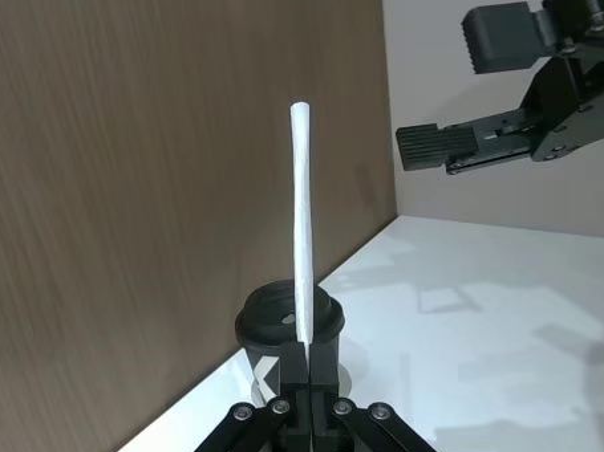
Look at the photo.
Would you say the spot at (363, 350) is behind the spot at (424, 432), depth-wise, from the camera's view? Yes.
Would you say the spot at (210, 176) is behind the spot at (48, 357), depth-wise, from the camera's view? Yes.
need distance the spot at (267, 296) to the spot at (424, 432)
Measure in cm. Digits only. 17.2
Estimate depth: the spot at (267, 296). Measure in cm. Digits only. 44.0
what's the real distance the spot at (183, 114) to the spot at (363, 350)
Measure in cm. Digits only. 29.5
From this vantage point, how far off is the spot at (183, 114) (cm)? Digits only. 47.1
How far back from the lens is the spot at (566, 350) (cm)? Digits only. 50.5
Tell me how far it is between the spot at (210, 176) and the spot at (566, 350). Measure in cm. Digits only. 38.4
